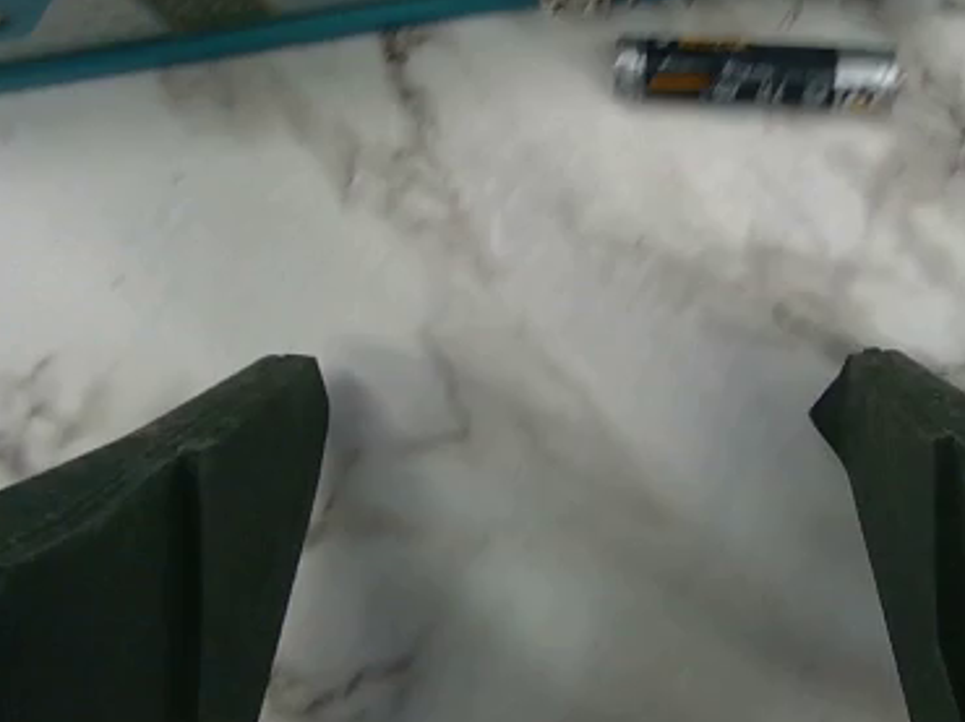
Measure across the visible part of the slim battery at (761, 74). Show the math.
True span ≈ 4.3 cm
Endpoints: (614, 67), (895, 81)
Apparent span = sqrt((895 - 614)^2 + (81 - 67)^2) = 281 px
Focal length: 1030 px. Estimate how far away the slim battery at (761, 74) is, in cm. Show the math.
Depth = focal length * true span / apparent span = 1030 * 4.3 / 281 = 15.8 cm
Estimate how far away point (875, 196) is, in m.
0.157
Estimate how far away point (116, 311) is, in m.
0.165
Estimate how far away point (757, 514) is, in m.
0.152
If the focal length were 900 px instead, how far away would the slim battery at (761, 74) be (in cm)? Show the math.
Depth = focal length * true span / apparent span = 900 * 4.3 / 281 = 13.8 cm
